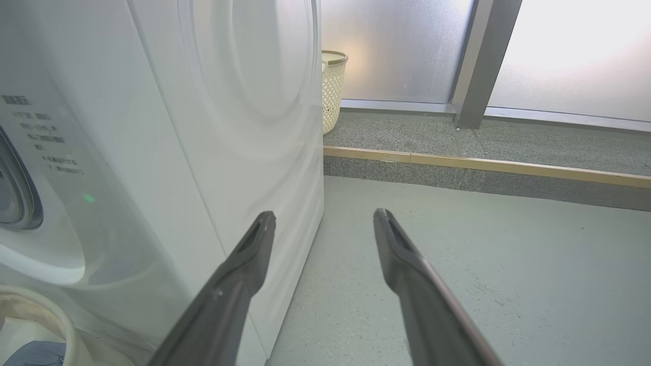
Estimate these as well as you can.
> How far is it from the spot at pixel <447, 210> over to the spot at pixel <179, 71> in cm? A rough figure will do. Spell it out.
Eighty-four centimetres.
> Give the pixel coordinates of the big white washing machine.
<203, 127>
